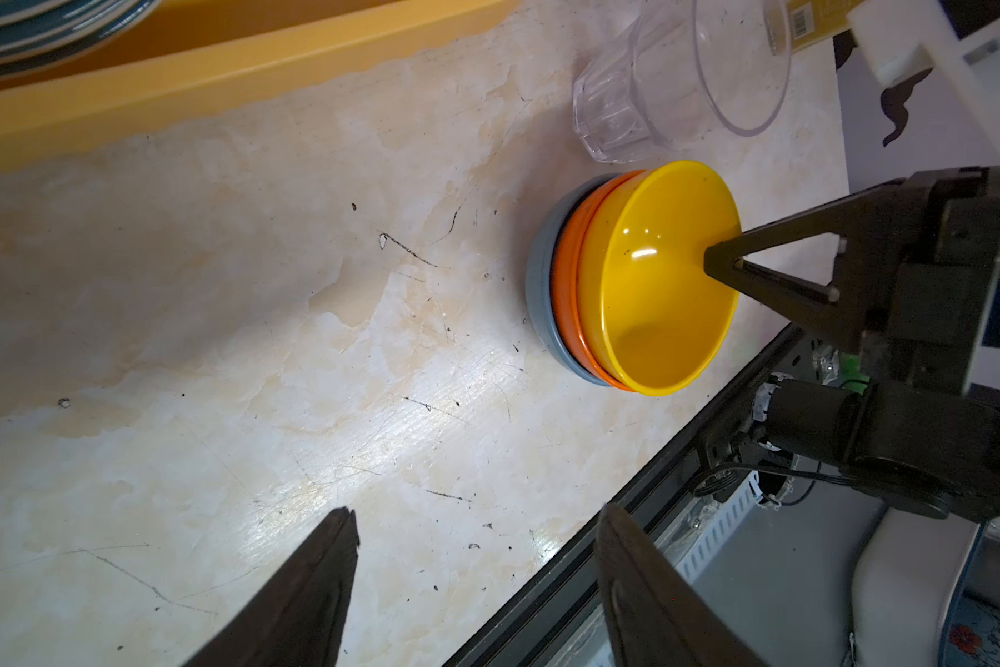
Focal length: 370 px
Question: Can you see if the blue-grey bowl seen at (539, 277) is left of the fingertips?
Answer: no

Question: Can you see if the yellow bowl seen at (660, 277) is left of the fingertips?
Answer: no

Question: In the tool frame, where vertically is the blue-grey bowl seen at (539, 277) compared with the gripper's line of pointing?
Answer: up by 1.6 cm

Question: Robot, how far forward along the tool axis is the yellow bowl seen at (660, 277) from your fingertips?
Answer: approximately 16.1 cm

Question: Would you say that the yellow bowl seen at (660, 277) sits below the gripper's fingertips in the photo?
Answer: no

